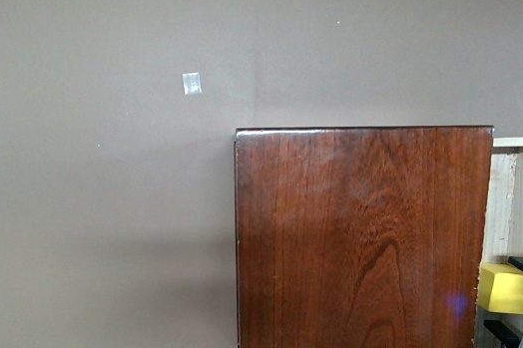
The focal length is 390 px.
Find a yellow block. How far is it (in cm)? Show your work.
Position in the image: (504, 286)
Edges: (503, 312), (507, 265)
Size in pixels = √((507 − 503)² + (312 − 265)²) = 47 px
True size ≈ 5.8 cm
Distance from the camera = focal length × true size / size in pixels = 390 × 5.8 / 47 = 48.1 cm
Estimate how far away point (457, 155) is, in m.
0.381
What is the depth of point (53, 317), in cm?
61.7
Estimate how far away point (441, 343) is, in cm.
41.7
